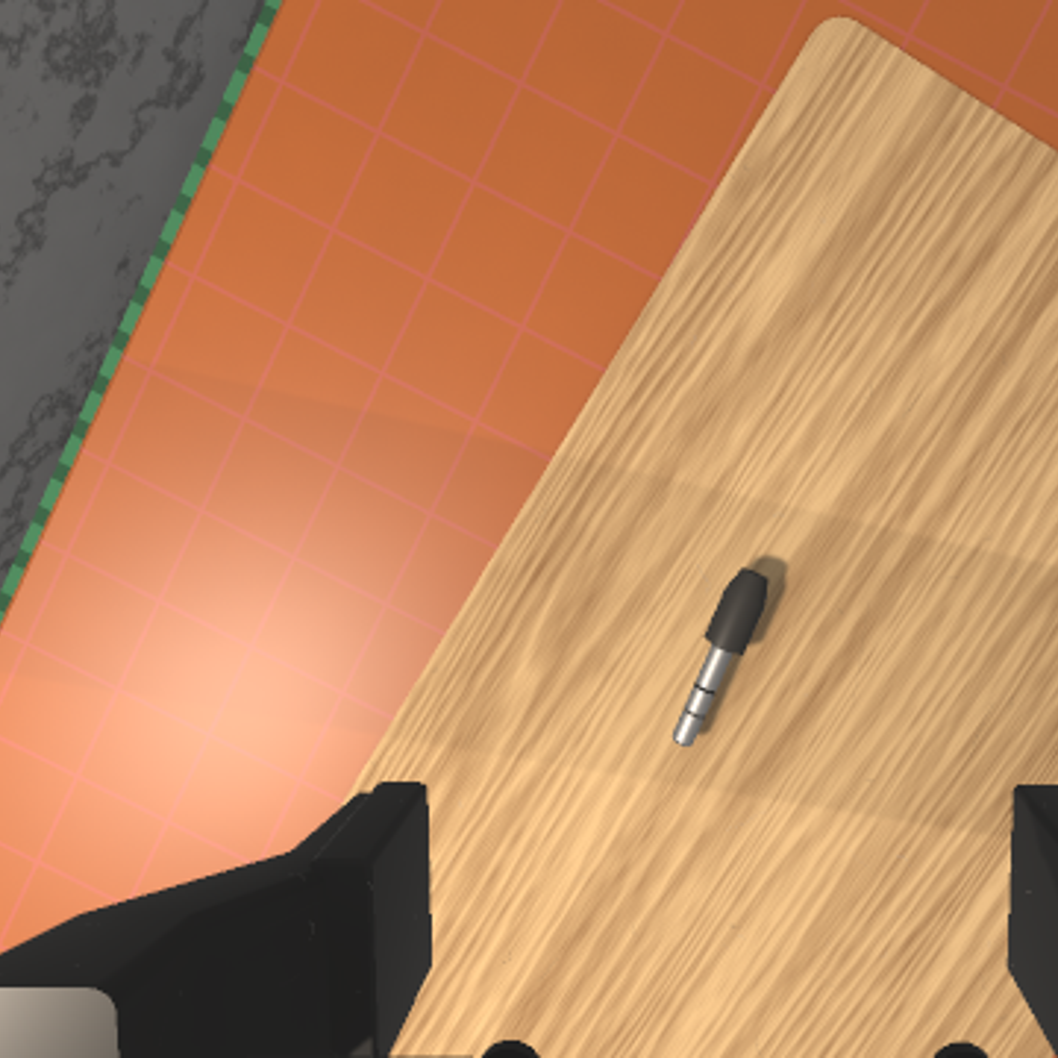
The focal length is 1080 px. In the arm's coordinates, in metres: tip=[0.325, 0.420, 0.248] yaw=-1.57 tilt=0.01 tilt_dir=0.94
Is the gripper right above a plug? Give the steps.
Plug: pixel (724, 642)
Spot straight below the gripper: (714, 639)
Gap right in the image ≈ 0.003 m
Gap up in the image ≈ 0.000 m
Image right, in the arm's axes = (cos(yaw), sin(yaw)) = (cos(-1.57), sin(-1.57)) = (0.001, -1.000)
Image up, in the arm's axes = (-sin(yaw), cos(yaw)) = (1.000, 0.001)
Move = gap right · image right + gap up · image up = 0.003 · (0.001, -1.000) + 0.000 · (1.000, 0.001) = (0.000, -0.003) m
Goal = tip + move = (0.325, 0.420) + (0.000, -0.003) = (0.325, 0.417) m
Distance to move = √(0.000² + (-0.003)²) = 0.003 m
Lined up (within 0.02 m)? 0.003 < 0.02, so yes
